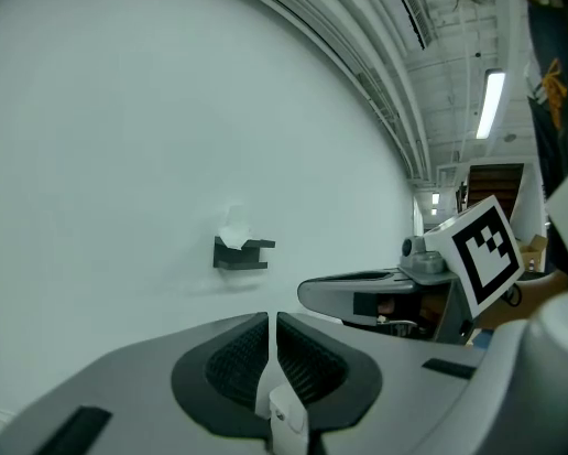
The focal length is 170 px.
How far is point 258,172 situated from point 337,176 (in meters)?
0.607

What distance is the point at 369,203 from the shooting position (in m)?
1.407

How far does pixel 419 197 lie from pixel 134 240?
6022mm

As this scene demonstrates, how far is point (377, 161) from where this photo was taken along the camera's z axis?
1.633 m

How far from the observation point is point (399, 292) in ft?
0.373

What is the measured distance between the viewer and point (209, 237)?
1.550ft

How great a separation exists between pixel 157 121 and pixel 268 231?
1.699ft

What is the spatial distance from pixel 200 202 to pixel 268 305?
1.545ft

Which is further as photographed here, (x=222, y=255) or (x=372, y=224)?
(x=372, y=224)

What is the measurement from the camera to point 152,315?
348 millimetres

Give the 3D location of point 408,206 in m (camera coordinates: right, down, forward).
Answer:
(2.760, -0.460, 3.240)

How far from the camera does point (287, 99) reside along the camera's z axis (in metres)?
0.714

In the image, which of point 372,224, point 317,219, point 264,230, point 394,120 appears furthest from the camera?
point 394,120

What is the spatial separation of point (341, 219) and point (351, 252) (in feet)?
0.924

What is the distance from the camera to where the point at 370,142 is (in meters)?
1.529

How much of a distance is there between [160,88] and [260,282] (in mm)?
746

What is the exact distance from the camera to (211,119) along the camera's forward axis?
0.464m

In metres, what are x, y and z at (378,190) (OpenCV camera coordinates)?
(0.980, -0.387, 1.606)

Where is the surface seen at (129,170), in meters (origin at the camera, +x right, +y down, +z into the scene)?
(-0.393, -0.150, 0.312)

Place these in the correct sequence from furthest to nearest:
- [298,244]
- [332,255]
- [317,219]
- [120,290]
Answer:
[332,255] > [317,219] > [298,244] > [120,290]

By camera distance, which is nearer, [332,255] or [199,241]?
[199,241]

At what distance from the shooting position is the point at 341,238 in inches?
41.07

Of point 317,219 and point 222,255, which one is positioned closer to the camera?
point 222,255
